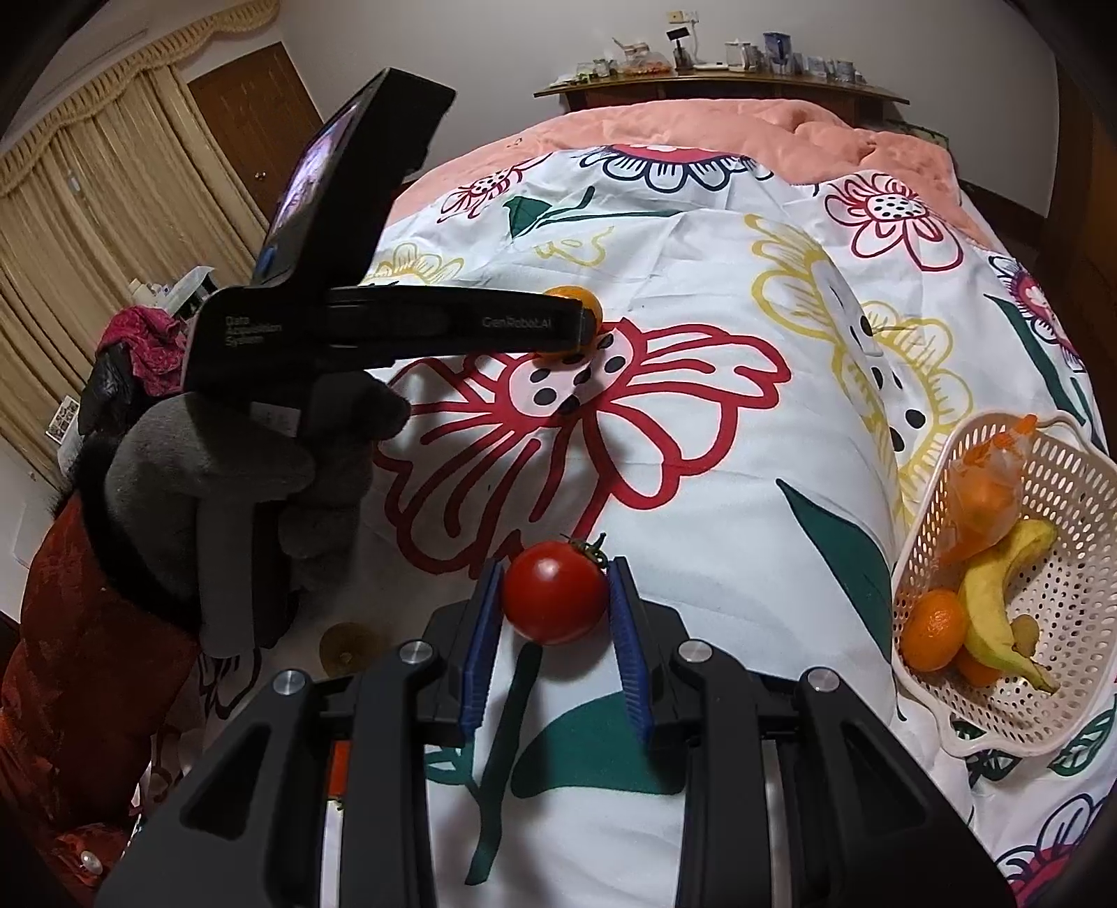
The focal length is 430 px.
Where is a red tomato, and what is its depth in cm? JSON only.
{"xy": [556, 594], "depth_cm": 10.6}
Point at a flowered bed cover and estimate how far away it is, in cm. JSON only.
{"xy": [793, 348], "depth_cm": 17.4}
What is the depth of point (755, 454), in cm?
14.4
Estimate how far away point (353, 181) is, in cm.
9.2
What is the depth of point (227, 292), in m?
0.075
